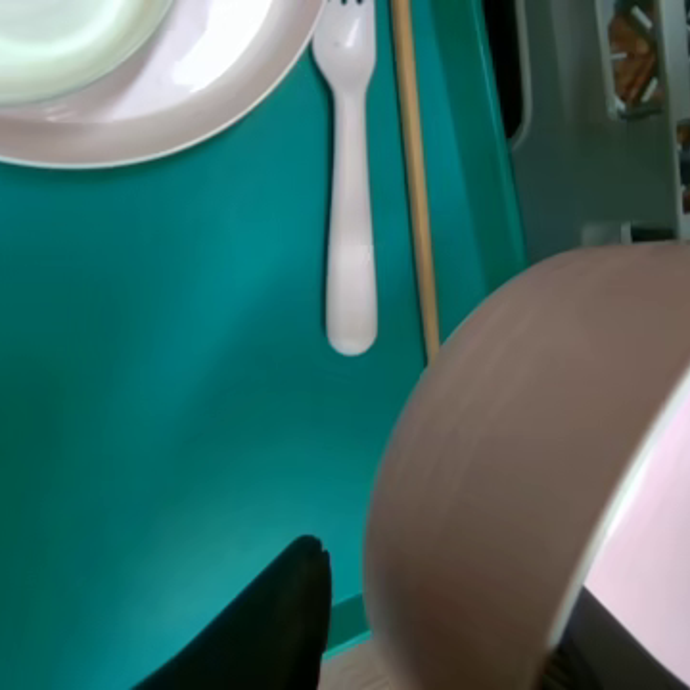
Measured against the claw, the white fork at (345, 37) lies left.
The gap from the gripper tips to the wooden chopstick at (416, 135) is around 8.0 inches.
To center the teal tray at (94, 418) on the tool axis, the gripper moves 4.8 inches to the left and 2.2 inches down.
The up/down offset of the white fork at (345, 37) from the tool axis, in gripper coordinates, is 2.9 inches up.
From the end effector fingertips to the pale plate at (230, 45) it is 8.0 inches.
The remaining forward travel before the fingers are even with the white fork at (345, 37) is 7.6 inches.
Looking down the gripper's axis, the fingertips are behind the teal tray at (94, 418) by 5.0 inches.
